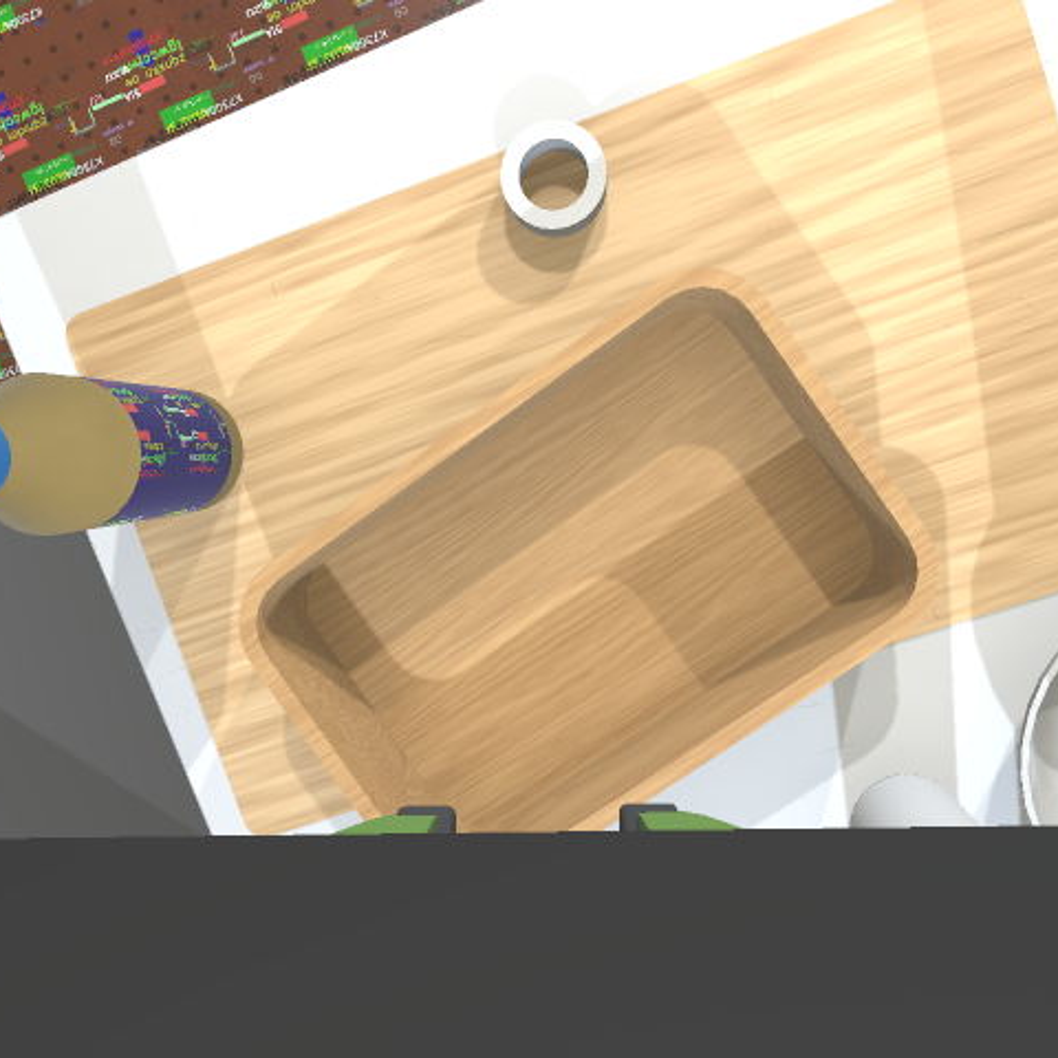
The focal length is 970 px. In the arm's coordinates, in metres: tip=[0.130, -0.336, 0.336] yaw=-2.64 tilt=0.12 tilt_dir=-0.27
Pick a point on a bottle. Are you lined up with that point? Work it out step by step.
Bottle: at (76, 452)
Where the gripper would land: (595, 539)
Gap right in the image ≈ -0.184 m
Gap up in the image ≈ 0.045 m
Image right, in the arm's axes = (cos(yaw), sin(yaw)) = (cos(-2.64), sin(-2.64)) = (-0.877, -0.481)
Image up, in the arm's axes = (-sin(yaw), cos(yaw)) = (0.481, -0.877)
Move = gap right · image right + gap up · image up = -0.184 · (-0.877, -0.481) + 0.045 · (0.481, -0.877) = (0.183, 0.049) m
Target = tip + move = (0.130, -0.336) + (0.183, 0.049) = (0.313, -0.287) m
Distance to move = √(0.183² + 0.049²) = 0.189 m
Lined up (within 0.02 m)? 0.189 ≥ 0.02, so no
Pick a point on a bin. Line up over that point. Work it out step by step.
Bin: at (596, 576)
Where the gripper would land: (595, 539)
Gap right in the image ≈ -0.001 m
Gap up in the image ≈ -0.018 m
Image right, in the arm's axes = (cos(yaw), sin(yaw)) = (cos(-2.64), sin(-2.64)) = (-0.877, -0.481)
Image up, in the arm's axes = (-sin(yaw), cos(yaw)) = (0.481, -0.877)
Move = gap right · image right + gap up · image up = -0.001 · (-0.877, -0.481) + (-0.018) · (0.481, -0.877) = (-0.008, 0.016) m
Target = tip + move = (0.130, -0.336) + (-0.008, 0.016) = (0.122, -0.320) m
Distance to move = √((-0.008)² + 0.016²) = 0.018 m
Already lined up (within 0.02 m)? 0.018 < 0.02, so yes
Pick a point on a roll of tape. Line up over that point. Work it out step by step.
Roll of tape: at (536, 146)
Where the gripper would land: (595, 539)
Gap right in the image ≈ -0.026 m
Gap up in the image ≈ 0.183 m
Image right, in the arm's axes = (cos(yaw), sin(yaw)) = (cos(-2.64), sin(-2.64)) = (-0.877, -0.481)
Image up, in the arm's axes = (-sin(yaw), cos(yaw)) = (0.481, -0.877)
Move = gap right · image right + gap up · image up = -0.026 · (-0.877, -0.481) + 0.183 · (0.481, -0.877) = (0.111, -0.148) m
Target = tip + move = (0.130, -0.336) + (0.111, -0.148) = (0.241, -0.484) m
Distance to move = √(0.111² + (-0.148)²) = 0.185 m
Already lined up (within 0.02 m)? 0.185 ≥ 0.02, so no
